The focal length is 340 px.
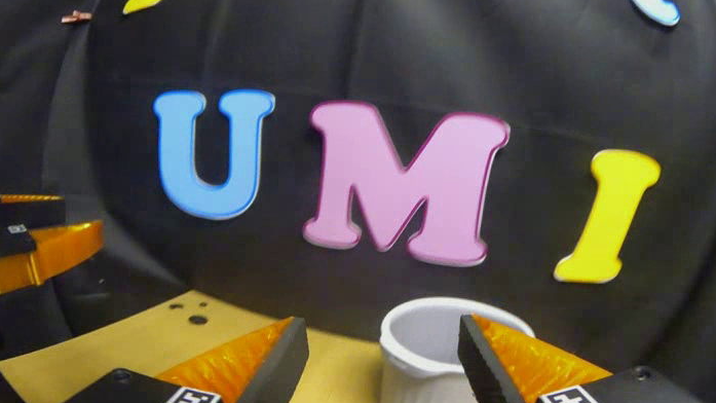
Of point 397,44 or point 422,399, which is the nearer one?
point 422,399

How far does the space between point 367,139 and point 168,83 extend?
49.5 centimetres

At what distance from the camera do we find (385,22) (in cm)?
54.4

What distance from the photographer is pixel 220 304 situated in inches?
32.45

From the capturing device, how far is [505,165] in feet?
1.856

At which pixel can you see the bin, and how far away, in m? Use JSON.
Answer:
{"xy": [428, 380], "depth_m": 0.368}

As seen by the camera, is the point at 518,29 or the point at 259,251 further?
the point at 259,251

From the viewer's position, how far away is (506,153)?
56.0cm

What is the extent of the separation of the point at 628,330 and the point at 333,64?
1.025 m

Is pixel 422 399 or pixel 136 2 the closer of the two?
pixel 422 399

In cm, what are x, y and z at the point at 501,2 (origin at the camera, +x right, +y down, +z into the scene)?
(27.5, -43.3, 48.0)

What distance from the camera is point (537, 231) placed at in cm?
58.3

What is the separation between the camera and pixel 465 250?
2.062 ft

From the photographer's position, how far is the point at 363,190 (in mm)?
643

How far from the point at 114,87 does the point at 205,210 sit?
485mm

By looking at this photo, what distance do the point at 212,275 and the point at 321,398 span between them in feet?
1.481

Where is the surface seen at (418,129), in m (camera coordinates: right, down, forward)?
(0.112, -0.152, 0.590)

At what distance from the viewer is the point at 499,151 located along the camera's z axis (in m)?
0.562
